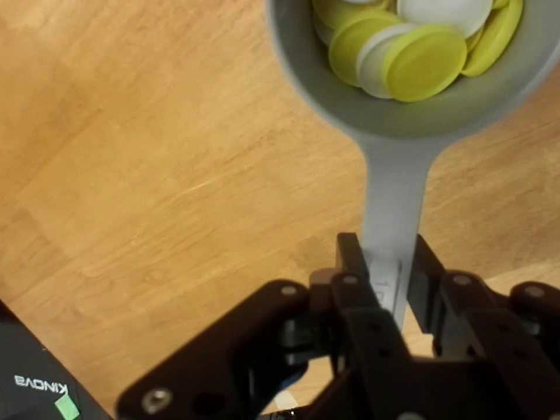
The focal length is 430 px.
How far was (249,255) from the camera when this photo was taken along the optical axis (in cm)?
33.0

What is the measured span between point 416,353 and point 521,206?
0.452 ft

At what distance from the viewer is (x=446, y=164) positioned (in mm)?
244

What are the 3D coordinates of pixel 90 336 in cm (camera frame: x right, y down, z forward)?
(-20.2, 13.5, 46.7)

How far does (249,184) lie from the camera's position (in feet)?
0.985

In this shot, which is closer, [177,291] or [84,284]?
[177,291]

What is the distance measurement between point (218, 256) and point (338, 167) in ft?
0.424

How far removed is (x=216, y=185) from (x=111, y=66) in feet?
0.348

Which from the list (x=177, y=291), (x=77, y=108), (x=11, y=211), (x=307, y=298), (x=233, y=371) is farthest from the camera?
(x=11, y=211)

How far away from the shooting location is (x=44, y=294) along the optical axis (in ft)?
1.510

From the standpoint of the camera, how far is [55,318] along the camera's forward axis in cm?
47.5

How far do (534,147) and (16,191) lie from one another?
411 millimetres

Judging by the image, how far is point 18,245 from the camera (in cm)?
43.5

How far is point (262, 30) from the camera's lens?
0.817 feet

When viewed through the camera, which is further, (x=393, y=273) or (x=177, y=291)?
(x=177, y=291)

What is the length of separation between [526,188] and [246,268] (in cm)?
20.3

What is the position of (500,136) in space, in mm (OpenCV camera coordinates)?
(119, -40, 227)

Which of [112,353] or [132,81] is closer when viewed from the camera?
[132,81]

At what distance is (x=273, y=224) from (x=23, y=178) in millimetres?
235

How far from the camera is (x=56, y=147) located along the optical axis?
0.353 meters

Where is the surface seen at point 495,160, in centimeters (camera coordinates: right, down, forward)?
(12.0, -2.8, 23.3)

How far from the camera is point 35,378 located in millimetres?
1465

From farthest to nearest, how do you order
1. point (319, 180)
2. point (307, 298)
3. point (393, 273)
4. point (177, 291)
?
point (177, 291) → point (319, 180) → point (393, 273) → point (307, 298)
